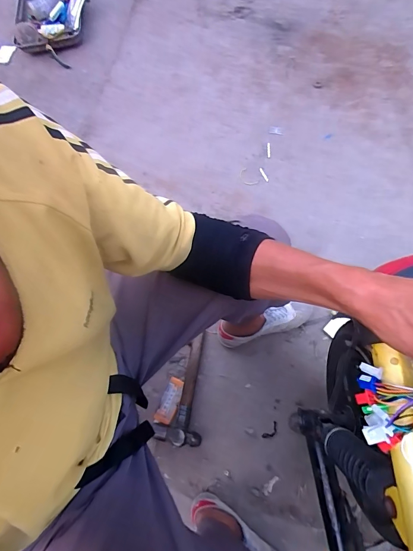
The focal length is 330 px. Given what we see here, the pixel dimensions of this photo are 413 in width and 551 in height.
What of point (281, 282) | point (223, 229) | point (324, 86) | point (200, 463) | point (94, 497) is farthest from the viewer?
point (324, 86)

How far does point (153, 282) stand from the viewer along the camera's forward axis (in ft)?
1.637

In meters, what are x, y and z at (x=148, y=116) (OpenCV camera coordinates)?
(-0.211, -0.577, 1.177)

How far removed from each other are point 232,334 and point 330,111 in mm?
830

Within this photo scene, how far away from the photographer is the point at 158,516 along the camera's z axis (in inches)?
18.75

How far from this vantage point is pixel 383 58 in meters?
1.149

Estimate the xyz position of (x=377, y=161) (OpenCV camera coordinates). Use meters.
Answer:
(0.556, -0.371, 1.078)

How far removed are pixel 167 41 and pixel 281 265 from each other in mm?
1253

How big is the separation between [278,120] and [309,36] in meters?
0.394

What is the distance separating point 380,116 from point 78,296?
1196 millimetres

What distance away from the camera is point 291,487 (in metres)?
0.834

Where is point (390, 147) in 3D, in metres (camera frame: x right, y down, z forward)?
(0.603, -0.423, 1.082)

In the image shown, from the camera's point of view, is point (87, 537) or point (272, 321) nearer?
point (87, 537)

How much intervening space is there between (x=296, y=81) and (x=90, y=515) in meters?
1.306

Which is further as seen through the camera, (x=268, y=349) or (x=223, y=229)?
(x=268, y=349)

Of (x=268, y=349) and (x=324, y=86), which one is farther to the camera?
(x=324, y=86)

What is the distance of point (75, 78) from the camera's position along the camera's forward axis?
1207mm

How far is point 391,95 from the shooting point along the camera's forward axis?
1.135 m

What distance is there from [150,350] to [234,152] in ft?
2.570

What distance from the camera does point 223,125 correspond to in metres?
1.116

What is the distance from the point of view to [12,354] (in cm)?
22.5

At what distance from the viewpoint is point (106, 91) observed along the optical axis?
1201 mm

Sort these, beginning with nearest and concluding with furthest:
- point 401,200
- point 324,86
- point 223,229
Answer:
point 223,229 < point 401,200 < point 324,86
